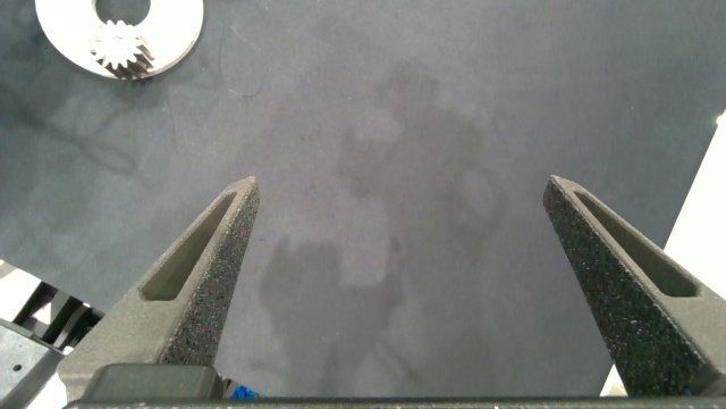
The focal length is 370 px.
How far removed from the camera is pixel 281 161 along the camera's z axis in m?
0.35

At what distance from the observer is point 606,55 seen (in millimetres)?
403

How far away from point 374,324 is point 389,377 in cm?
5.2

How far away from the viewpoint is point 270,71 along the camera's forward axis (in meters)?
0.35

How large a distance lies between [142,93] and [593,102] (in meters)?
0.46

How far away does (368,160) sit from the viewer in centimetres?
35.9

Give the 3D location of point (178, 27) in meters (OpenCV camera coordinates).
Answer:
(-0.175, -0.163, 0.337)

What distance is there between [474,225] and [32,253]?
0.40 metres

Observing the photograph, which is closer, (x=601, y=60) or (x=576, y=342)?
(x=576, y=342)

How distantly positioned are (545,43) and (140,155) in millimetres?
422

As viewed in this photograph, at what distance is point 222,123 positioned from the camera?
0.34m

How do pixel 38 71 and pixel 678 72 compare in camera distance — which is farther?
pixel 678 72

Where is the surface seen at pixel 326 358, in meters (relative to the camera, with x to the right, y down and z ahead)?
(-0.039, 0.142, 0.341)

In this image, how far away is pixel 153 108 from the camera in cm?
33.7

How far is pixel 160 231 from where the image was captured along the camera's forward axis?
330 millimetres

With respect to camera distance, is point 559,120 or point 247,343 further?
point 559,120

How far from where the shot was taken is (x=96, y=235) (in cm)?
32.3

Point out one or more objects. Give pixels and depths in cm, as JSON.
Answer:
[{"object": "disc", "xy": [182, 23], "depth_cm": 33.8}]
